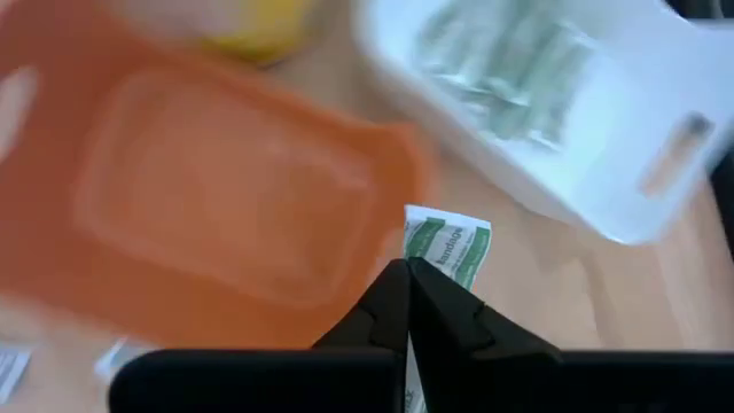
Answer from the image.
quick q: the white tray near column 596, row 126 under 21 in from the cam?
Yes

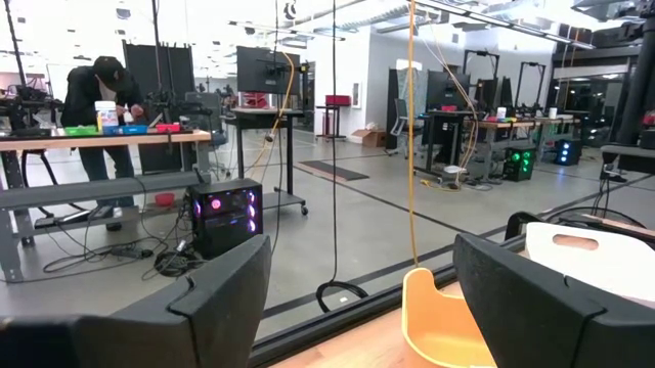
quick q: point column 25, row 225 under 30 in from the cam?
No

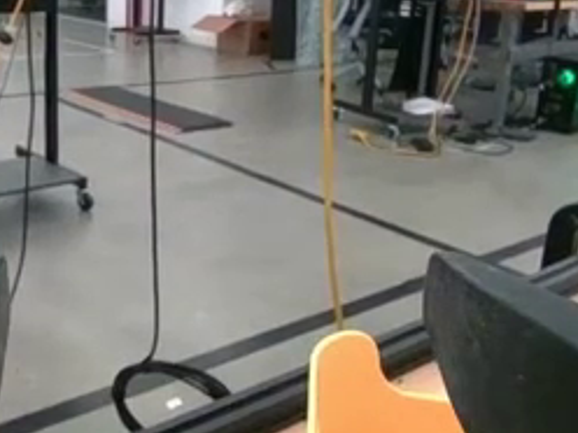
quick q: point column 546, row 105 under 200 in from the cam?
Yes

